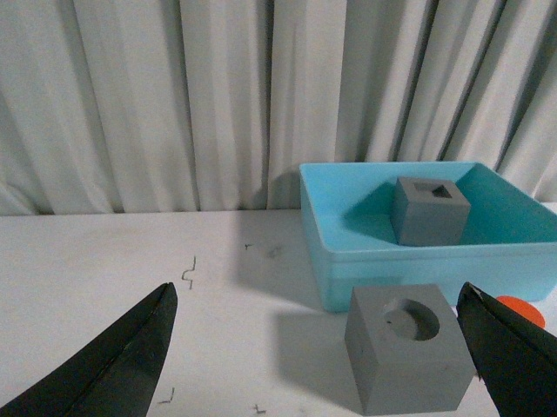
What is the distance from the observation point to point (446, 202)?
49.3cm

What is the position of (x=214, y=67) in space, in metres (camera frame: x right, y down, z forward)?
(-0.089, -0.205, 0.484)

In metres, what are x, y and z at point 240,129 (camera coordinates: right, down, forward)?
(-0.059, -0.132, 0.549)

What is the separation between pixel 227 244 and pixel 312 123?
0.761 feet

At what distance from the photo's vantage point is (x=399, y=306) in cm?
34.6

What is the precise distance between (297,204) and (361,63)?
0.256 meters

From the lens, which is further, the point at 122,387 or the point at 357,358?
the point at 357,358

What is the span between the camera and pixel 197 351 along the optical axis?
1.259ft

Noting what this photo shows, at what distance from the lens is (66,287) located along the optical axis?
0.467m

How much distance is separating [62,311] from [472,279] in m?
0.505

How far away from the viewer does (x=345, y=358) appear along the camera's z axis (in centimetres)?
37.8

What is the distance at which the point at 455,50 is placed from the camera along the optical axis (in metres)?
0.505

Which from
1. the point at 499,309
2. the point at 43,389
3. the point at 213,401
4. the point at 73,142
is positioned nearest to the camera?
the point at 43,389

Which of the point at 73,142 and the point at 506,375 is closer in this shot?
the point at 506,375

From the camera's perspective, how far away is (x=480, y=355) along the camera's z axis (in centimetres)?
8.9

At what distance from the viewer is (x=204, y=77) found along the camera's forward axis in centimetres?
49.1

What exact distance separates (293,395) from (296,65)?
0.411 meters

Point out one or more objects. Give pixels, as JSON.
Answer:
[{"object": "orange cylinder", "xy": [520, 310]}, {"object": "blue box", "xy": [409, 256]}]
